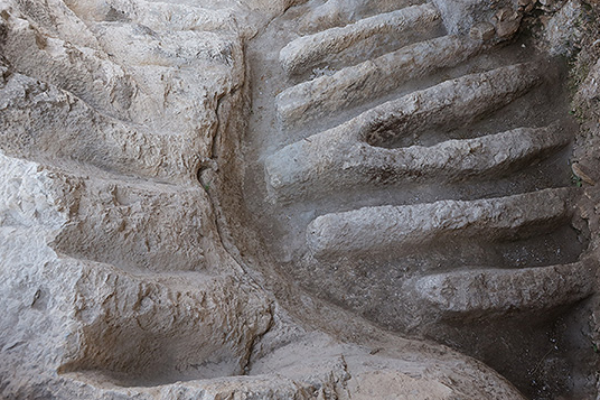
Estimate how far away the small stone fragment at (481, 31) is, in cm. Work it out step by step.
Edges: (468, 31), (494, 31)
True size ≈ 19.1 cm
Apparent size = 494 − 468 = 26 px
Focal length ≈ 500 px
Depth = focal length × true size ÷ apparent size = 500 × 19.1 ÷ 26 = 367.3 cm
